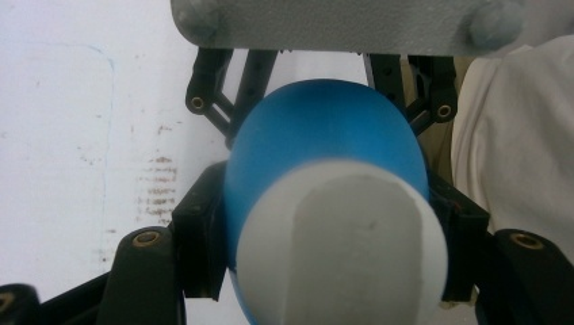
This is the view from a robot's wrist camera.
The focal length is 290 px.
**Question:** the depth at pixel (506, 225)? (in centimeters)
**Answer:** Looks like 35.6 cm.

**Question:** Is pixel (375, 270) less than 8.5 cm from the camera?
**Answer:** Yep.

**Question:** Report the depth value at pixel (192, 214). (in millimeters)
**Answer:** I'd say 71 mm.

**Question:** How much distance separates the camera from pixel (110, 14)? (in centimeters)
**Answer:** Maybe 31.8 cm.

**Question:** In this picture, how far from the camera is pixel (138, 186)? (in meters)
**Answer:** It's roughly 0.316 m from the lens.

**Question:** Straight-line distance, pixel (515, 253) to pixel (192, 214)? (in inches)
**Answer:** ~2.9 in

